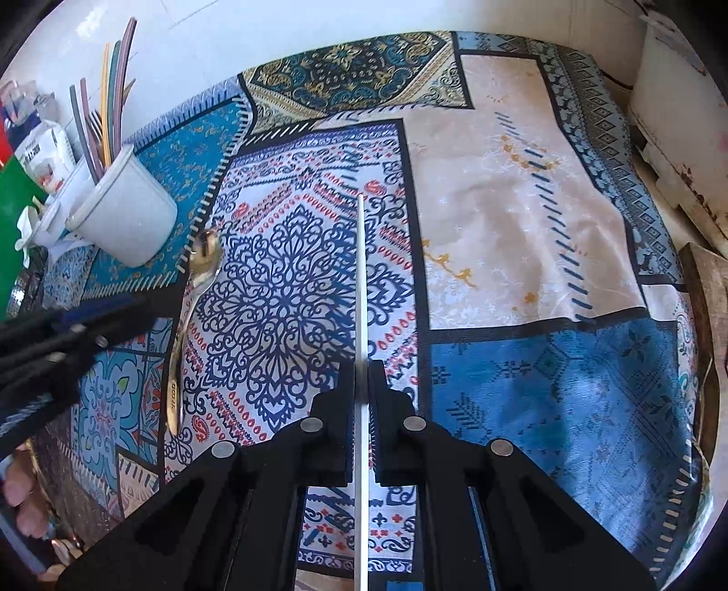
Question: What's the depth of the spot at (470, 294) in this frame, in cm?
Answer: 14.2

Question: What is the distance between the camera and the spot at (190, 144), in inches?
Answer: 11.4

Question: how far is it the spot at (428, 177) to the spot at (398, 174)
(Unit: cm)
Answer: 2.2

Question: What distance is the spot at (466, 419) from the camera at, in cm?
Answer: 12.0

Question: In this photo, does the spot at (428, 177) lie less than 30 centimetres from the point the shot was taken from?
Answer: yes

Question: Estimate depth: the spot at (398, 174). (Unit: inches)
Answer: 7.4

